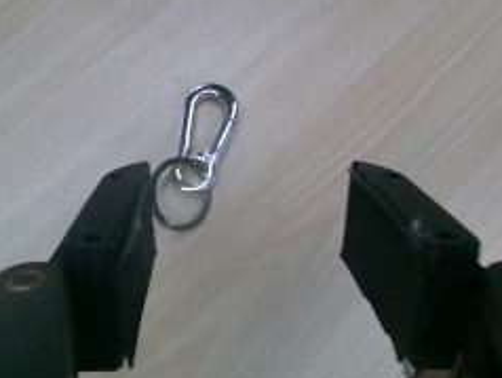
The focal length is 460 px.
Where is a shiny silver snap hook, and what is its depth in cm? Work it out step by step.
Position in the image: (211, 91)
Opposite edges: (196, 191), (216, 85)
Span in the image = sqrt((216 - 196)^2 + (191 - 85)^2) = 108 px
Real span: about 4.7 cm
Distance from the camera = focal length * real span / span in the image = 460 * 4.7 / 108 = 20.0 cm
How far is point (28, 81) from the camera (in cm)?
19.4
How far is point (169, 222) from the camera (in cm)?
19.2
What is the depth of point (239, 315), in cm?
18.9
